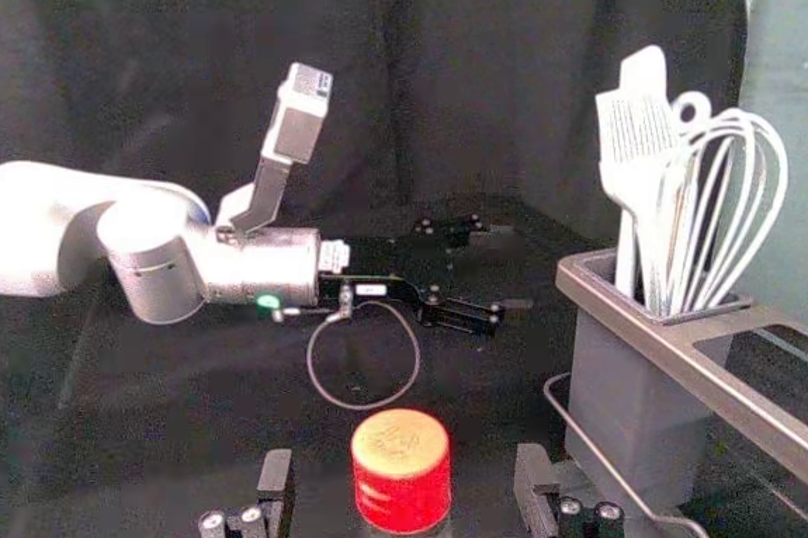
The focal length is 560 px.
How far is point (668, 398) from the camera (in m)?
0.250
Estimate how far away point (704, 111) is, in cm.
24.6
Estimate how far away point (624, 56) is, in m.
0.788
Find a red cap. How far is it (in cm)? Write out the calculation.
Position in the image: (401, 445)
Opposite edges: (399, 409), (403, 532)
Apparent size = sqrt((403 - 399)**2 + (532 - 409)**2) = 123 px
Physical size ~ 3.5 cm
Distance = focal length * physical size / apparent size = 560 * 3.5 / 123 = 15.9 cm
